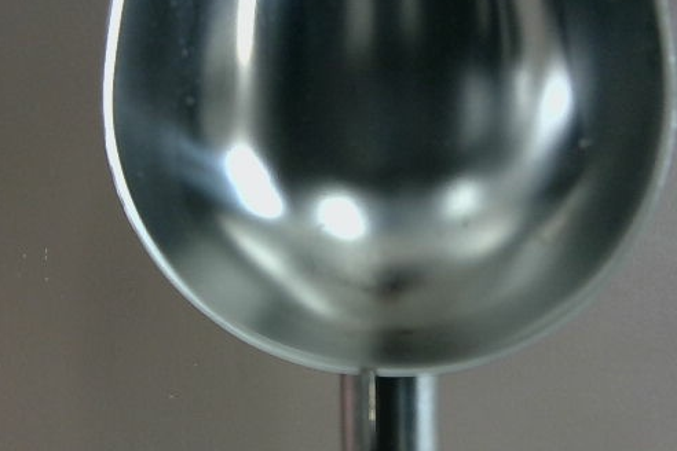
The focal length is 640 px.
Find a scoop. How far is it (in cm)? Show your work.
Location: (390, 112)
Edge pixels: (127, 211), (643, 211)
Size in pixels = 643 - 127 = 516 px
Physical size: about 11.8 cm
Distance = focal length * physical size / size in pixels = 640 * 11.8 / 516 = 14.6 cm
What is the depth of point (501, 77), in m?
0.145
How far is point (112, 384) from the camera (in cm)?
31.5
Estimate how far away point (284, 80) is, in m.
0.142
